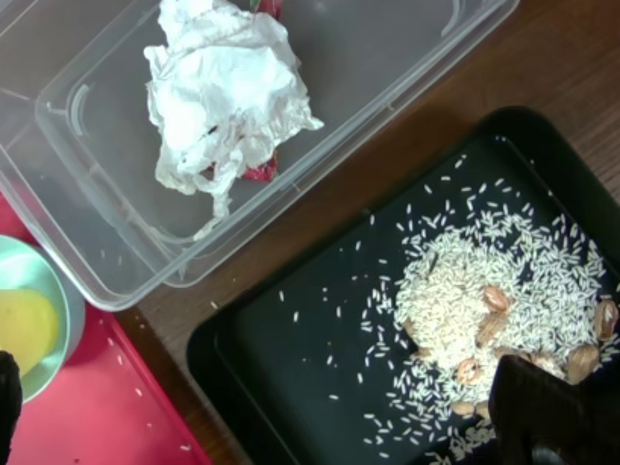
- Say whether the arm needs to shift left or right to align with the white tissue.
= left
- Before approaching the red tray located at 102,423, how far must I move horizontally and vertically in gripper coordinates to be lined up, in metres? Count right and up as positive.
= (-0.115, -0.235)
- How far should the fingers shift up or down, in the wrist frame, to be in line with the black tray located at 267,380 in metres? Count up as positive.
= -0.193
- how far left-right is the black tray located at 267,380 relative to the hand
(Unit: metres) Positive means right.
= 0.008
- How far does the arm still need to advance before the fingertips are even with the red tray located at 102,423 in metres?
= 0.190
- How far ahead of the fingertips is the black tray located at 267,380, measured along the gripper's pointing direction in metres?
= 0.192
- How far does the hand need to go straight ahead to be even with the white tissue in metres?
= 0.241
